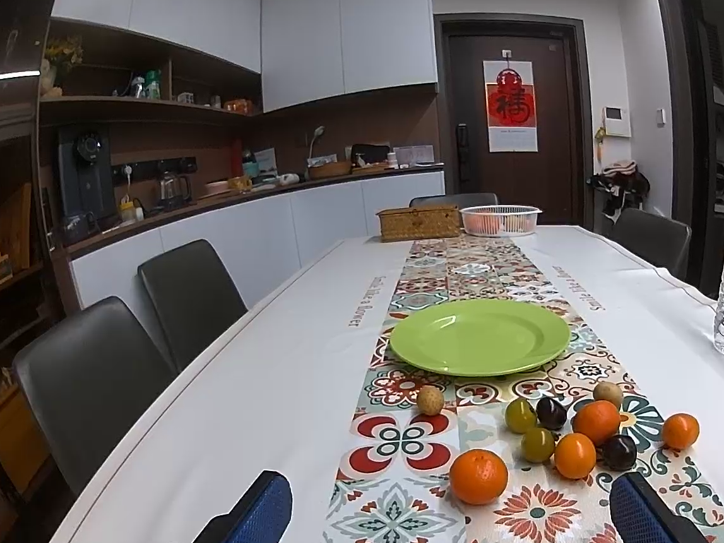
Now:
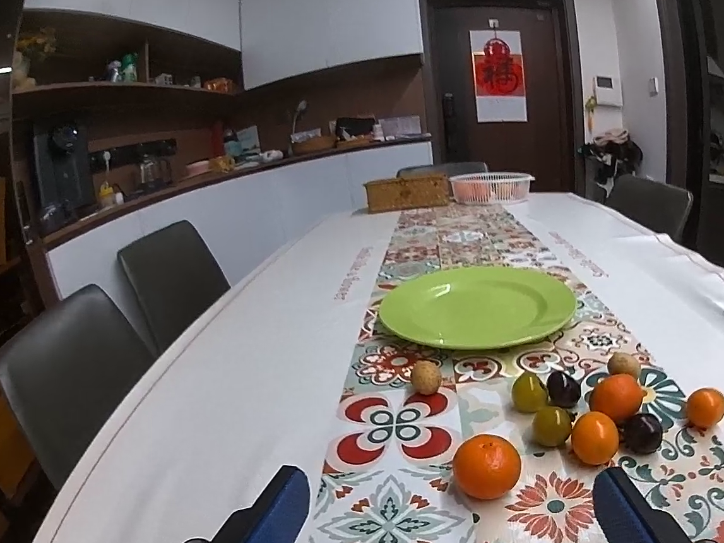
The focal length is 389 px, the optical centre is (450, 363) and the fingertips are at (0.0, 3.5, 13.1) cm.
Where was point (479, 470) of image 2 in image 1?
[471, 479]
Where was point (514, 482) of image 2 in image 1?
[501, 491]
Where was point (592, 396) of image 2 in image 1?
[575, 420]
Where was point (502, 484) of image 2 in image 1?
[490, 492]
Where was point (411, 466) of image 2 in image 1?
[414, 476]
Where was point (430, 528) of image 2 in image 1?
[427, 527]
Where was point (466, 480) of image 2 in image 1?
[459, 487]
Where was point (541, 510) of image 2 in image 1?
[525, 515]
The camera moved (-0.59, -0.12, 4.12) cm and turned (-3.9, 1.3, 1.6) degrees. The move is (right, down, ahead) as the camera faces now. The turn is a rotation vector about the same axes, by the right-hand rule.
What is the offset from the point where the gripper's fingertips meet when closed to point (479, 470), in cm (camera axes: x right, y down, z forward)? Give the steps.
In image 1: (471, 479)
Lens distortion: too large to triangulate
Depth ≈ 20.8 cm
Right of the camera ≈ 1.6 cm
Down from the camera ≈ 5.9 cm
From the fingertips = (right, down, depth) - fingertips = (1.6, 5.9, 20.8) - (0.0, 3.5, 13.1) = (1.6, 2.4, 7.7) cm
Would the fingertips close on that exact spot? no
